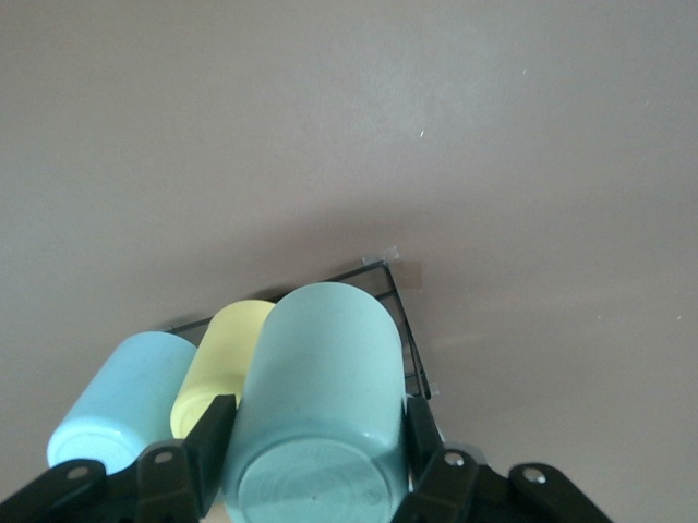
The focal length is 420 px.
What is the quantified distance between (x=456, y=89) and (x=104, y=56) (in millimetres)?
272

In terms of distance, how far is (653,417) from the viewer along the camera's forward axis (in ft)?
1.241

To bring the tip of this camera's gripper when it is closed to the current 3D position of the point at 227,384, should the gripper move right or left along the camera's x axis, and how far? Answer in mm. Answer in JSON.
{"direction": "left", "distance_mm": 51}

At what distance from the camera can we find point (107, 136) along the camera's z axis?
335mm

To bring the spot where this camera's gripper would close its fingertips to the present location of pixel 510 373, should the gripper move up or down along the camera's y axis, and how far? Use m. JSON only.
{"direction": "down", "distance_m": 0.038}

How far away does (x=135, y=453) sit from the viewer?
215mm

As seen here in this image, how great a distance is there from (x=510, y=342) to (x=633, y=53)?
243 mm

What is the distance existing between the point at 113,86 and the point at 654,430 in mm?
549

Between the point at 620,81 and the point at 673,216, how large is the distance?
0.384ft

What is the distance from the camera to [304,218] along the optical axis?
0.346 metres

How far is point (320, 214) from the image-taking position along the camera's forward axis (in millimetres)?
345

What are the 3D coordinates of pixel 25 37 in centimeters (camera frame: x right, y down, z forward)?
(-24.9, -17.2, 32.0)

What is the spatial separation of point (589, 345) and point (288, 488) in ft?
1.084

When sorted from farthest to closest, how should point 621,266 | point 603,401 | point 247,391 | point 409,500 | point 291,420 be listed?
point 603,401 → point 621,266 → point 247,391 → point 291,420 → point 409,500

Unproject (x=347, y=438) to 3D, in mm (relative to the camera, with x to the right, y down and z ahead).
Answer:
(-1, 50, 119)

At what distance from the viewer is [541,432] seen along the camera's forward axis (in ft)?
1.260

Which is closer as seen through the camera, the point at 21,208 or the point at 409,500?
the point at 409,500

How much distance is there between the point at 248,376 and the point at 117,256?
0.849 feet

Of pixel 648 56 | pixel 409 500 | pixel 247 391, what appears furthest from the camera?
pixel 648 56

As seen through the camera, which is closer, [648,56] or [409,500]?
[409,500]

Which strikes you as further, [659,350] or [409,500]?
[659,350]

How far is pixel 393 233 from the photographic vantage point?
347 mm

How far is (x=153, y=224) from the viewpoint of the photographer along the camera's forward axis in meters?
0.350

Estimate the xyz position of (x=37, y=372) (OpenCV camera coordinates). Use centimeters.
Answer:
(-28.8, 10.0, 38.3)

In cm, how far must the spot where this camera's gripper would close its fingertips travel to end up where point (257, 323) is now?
10.2

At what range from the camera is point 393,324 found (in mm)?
197

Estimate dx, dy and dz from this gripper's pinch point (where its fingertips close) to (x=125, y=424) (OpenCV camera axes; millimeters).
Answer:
(-107, 24, 54)
